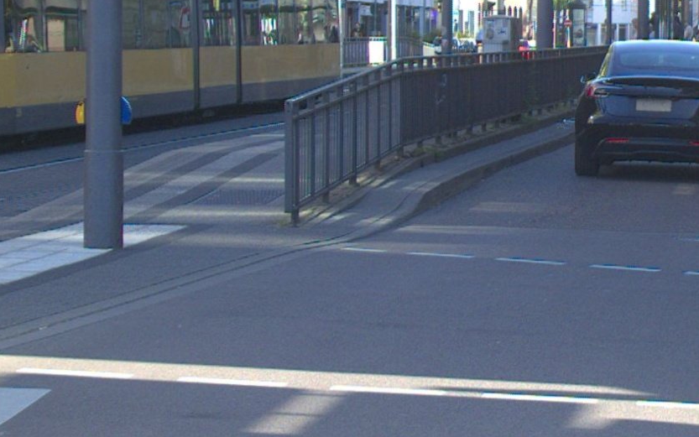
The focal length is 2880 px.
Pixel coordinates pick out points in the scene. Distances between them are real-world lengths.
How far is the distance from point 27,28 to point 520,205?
1132 cm

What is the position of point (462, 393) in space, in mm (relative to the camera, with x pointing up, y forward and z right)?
(-763, 12608, 496)

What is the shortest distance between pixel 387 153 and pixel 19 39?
33.2 feet

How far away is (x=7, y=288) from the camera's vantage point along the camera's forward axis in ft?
54.7

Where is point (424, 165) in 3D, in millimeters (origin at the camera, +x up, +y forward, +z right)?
(490, 26683, 692)

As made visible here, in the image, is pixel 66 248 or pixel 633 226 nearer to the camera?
pixel 66 248

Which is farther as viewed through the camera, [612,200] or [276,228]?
[612,200]

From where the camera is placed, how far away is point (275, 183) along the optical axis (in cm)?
2497

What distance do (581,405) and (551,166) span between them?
710 inches

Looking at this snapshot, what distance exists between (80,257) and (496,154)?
37.0ft

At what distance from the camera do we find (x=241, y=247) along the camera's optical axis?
1984 cm

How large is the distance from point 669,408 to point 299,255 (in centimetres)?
731

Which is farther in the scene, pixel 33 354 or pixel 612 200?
pixel 612 200

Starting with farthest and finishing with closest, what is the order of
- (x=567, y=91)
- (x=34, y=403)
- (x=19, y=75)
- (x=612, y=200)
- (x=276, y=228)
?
(x=567, y=91) > (x=19, y=75) > (x=612, y=200) > (x=276, y=228) > (x=34, y=403)

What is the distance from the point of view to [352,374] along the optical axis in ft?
43.5

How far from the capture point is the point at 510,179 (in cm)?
2828

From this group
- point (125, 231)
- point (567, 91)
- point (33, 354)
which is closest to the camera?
point (33, 354)

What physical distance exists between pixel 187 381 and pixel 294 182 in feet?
40.5

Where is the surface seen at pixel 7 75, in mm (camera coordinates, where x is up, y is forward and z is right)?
(1675, 34148, -4028)

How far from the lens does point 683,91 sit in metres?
28.7

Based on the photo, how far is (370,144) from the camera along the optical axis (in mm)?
24666

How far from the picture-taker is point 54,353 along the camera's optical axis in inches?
539

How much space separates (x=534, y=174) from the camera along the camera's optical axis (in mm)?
28776
